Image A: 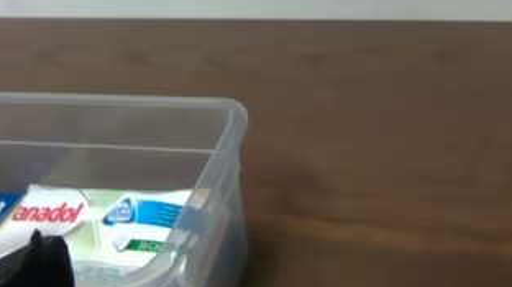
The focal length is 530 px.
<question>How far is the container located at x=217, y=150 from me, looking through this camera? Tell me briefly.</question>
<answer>268 millimetres from the camera.</answer>
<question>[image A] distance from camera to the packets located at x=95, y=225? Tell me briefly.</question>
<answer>Approximately 292 millimetres.</answer>
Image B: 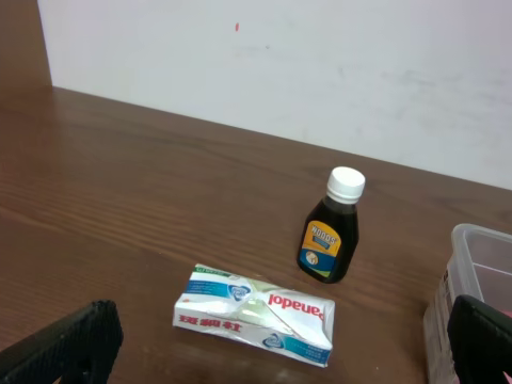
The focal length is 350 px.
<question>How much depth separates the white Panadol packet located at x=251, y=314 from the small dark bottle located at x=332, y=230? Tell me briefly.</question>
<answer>Close to 47 millimetres.</answer>
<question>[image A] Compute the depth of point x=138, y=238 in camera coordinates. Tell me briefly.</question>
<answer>276 millimetres, roughly.</answer>
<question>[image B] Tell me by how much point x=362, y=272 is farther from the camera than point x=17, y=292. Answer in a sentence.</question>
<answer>It's 65 millimetres farther away.</answer>
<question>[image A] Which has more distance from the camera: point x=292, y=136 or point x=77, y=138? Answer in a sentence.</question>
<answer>Point x=292, y=136 is further.</answer>
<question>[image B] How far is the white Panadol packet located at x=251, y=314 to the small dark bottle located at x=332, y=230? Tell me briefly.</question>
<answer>103 millimetres</answer>
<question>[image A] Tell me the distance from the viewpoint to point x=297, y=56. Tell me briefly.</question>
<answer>543 millimetres or so.</answer>
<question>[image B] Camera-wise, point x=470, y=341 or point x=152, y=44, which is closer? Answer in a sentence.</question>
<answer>Point x=470, y=341 sits closer.</answer>
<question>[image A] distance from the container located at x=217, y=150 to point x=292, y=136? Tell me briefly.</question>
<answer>Roughly 168 millimetres.</answer>
